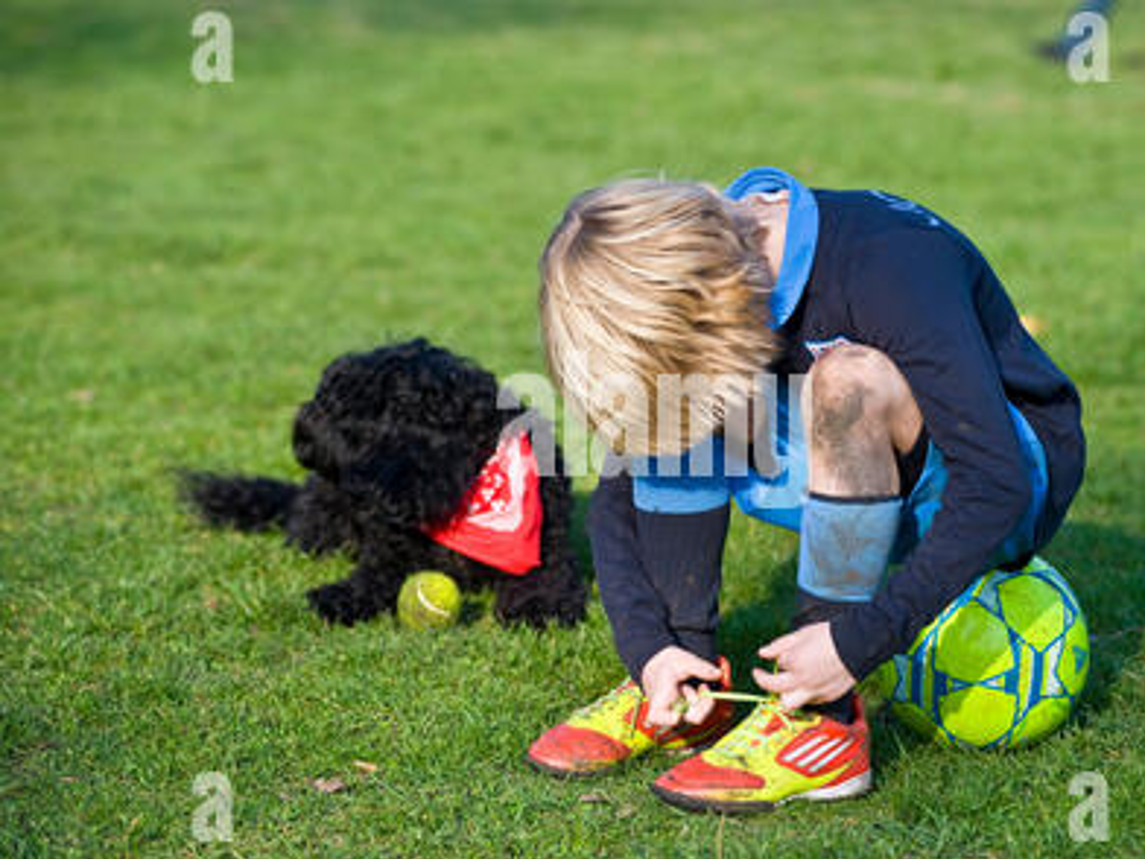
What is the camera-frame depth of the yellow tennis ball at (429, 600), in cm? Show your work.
Edge pixels: (397, 600), (463, 600)
Actual size parallel to the image plane ≈ 18.2 cm
Size in pixels = 463 − 397 = 66 px
Focal length ≈ 1370 px
Depth = focal length × actual size / size in pixels = 1370 × 18.2 / 66 = 377.8 cm
